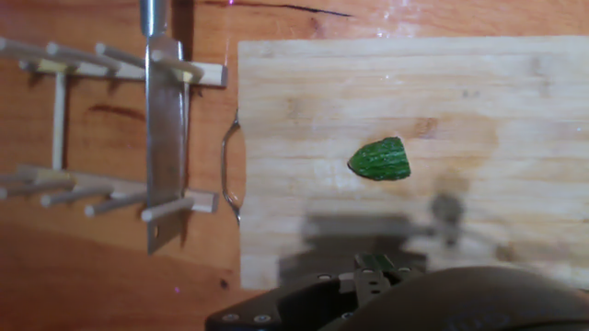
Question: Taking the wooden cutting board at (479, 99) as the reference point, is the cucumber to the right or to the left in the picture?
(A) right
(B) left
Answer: B

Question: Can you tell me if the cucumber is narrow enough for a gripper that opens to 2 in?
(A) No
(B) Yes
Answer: B

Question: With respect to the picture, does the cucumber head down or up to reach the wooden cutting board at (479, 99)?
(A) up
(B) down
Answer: A

